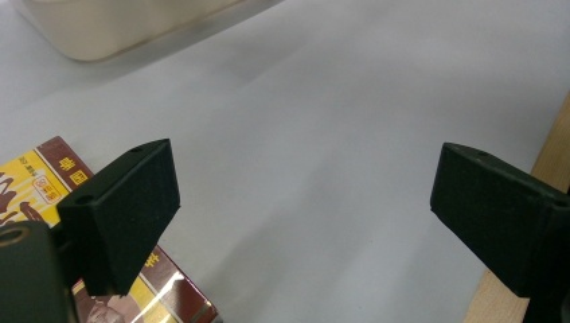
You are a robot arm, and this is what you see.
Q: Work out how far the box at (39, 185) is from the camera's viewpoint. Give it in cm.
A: 13.0 centimetres
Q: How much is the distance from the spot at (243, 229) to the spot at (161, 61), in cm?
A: 15.0 centimetres
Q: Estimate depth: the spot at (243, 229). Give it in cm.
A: 15.2 centimetres
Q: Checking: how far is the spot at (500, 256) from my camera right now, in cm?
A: 6.9 centimetres
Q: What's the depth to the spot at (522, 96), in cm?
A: 24.0 centimetres
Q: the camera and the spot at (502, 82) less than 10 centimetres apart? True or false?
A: False
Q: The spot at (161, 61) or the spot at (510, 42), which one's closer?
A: The spot at (161, 61)
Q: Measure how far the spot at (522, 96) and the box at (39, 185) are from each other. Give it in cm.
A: 33.4 centimetres
